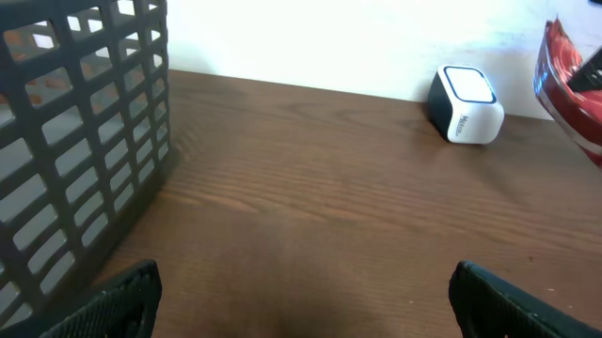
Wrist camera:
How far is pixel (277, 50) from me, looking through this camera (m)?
Seen from the camera, pixel (277, 50) lies at a depth of 0.570 metres.

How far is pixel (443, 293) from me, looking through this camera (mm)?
Pixel (443, 293) lies at roughly 272 millimetres from the camera.

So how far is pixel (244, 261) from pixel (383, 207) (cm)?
The actual distance between pixel (244, 261) and pixel (383, 207) is close to 17.0 centimetres.

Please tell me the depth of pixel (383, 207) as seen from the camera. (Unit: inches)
In this image, the depth of pixel (383, 207) is roughly 13.9 inches.

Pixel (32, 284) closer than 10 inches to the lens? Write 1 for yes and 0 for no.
1

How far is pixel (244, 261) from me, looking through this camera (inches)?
From the viewpoint of this photo, pixel (244, 261) is 10.9 inches away.

